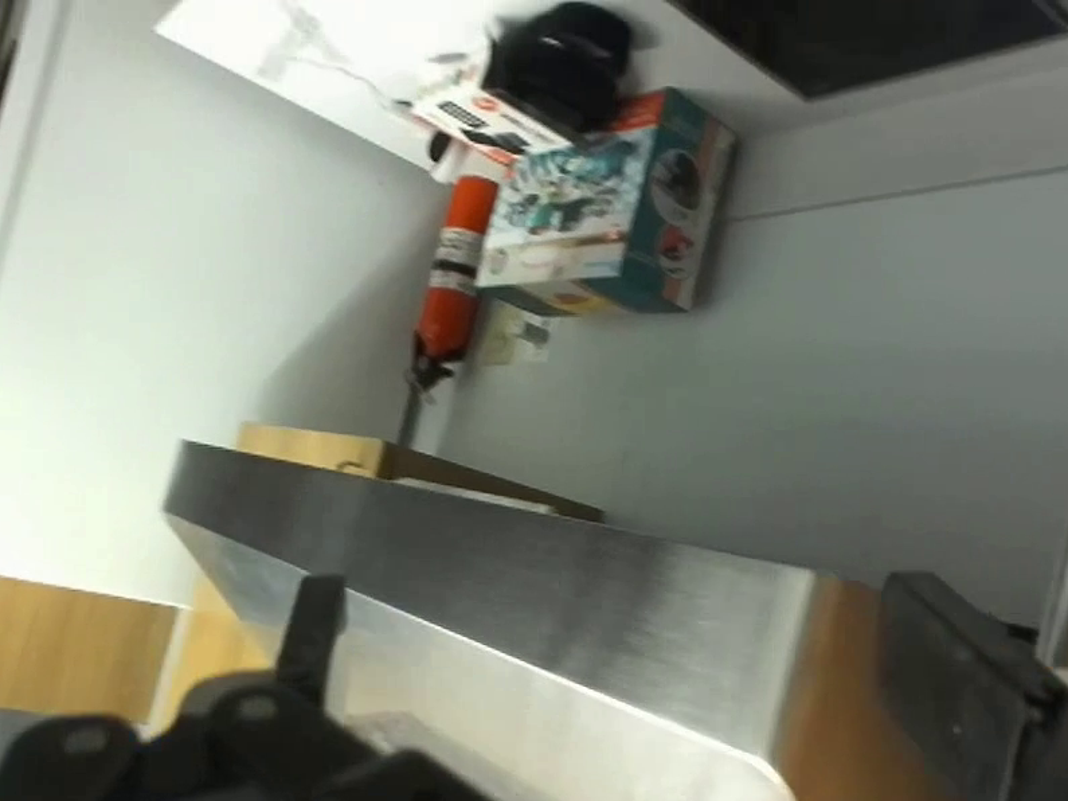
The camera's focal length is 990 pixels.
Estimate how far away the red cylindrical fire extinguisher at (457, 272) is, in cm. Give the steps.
Real span ~ 36.2 cm
Endpoints: (430, 387), (481, 176)
Span in the image = sqrt((481 - 430)**2 + (387 - 176)**2) = 217 px
Distance from the camera = focal length * real span / span in the image = 990 * 36.2 / 217 = 165.2 cm
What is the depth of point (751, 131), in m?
1.268
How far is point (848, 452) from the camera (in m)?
1.078
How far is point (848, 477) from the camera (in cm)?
107.0
